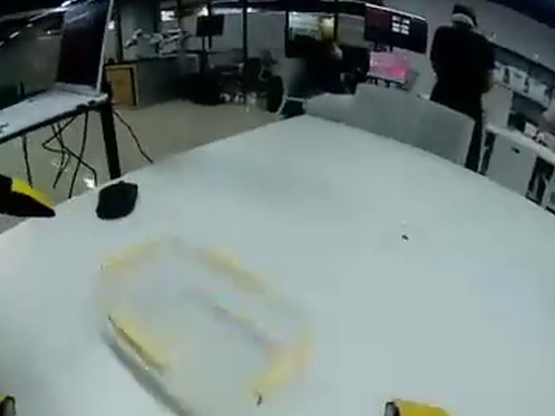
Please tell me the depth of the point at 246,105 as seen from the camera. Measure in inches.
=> 176 inches
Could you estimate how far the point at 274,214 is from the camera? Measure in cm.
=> 51 centimetres
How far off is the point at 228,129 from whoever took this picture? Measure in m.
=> 3.30 metres
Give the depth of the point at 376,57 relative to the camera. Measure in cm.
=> 270 centimetres
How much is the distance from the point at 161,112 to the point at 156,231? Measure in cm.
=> 398 centimetres
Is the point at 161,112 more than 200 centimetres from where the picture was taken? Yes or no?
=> Yes
